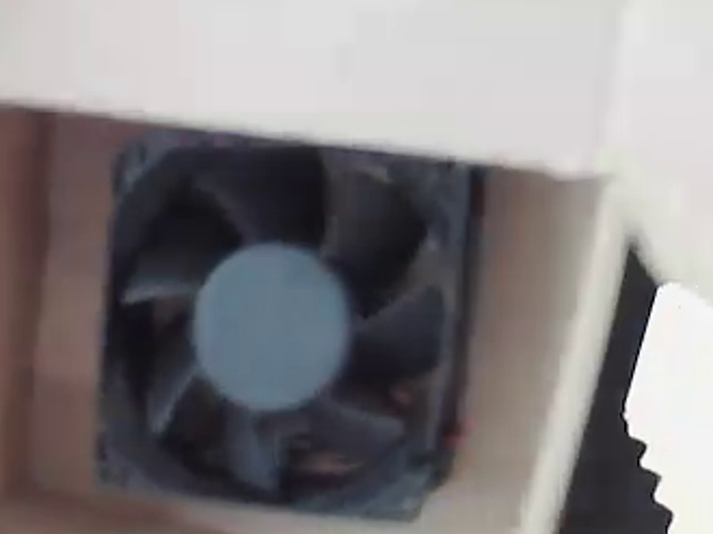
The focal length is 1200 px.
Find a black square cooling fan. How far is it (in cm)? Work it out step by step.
Pixel: (277, 331)
Edge pixels: (105, 308), (462, 343)
Size in pixels = √((462 − 105)² + (343 − 308)²) = 359 px
True size ≈ 9.6 cm
Depth = focal length × true size / size in pixels = 1200 × 9.6 / 359 = 32.1 cm
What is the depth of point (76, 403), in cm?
35.4
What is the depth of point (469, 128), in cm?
21.6
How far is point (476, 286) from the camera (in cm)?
30.6
